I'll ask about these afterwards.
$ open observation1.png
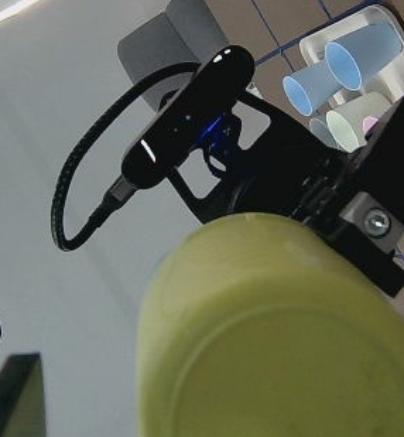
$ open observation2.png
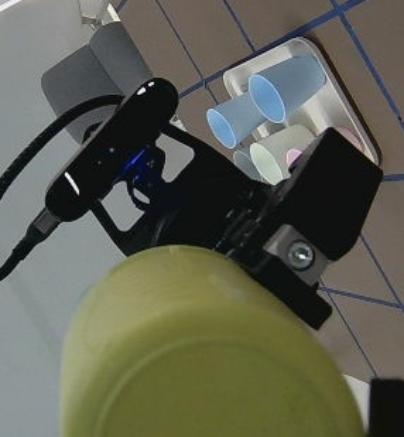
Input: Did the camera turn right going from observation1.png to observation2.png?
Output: Yes.
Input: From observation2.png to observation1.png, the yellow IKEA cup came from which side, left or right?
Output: Left.
